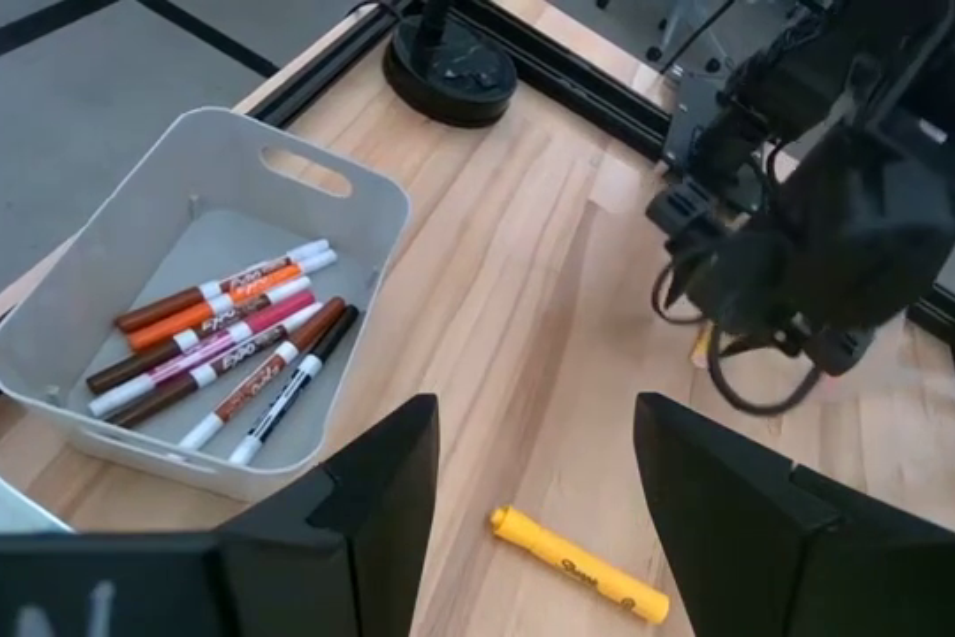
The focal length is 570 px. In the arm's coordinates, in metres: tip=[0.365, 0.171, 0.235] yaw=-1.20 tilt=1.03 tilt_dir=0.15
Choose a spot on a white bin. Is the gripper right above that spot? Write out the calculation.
White bin: at (78, 266)
Spot straight below the gripper: (349, 626)
Error right in the picture ≈ -0.157 m
Error up in the picture ≈ 0.131 m
Picture right, in the arm's axes = (cos(yaw), sin(yaw)) = (cos(-1.20), sin(-1.20)) = (0.362, -0.932)
Picture up, in the arm's axes = (-sin(yaw), cos(yaw)) = (0.932, 0.362)
Move = error right × picture right + error up × picture up = -0.157 × (0.362, -0.932) + 0.131 × (0.932, 0.362) = (0.065, 0.194) m
Goal = tip + move = (0.365, 0.171) + (0.065, 0.194) = (0.430, 0.365) m
Distance to move = √(0.065² + 0.194²) = 0.205 m
Lined up (within 0.02 m)? 0.205 ≥ 0.02, so no
